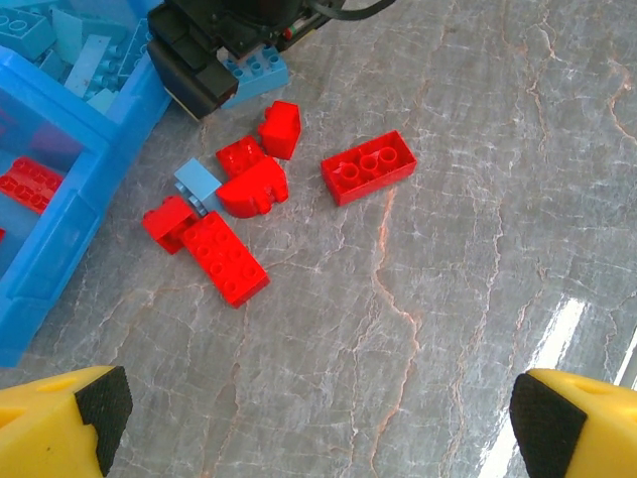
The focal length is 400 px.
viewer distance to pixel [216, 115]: 13.2 in
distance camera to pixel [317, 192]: 12.2 in
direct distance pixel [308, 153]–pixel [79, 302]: 8.0 in
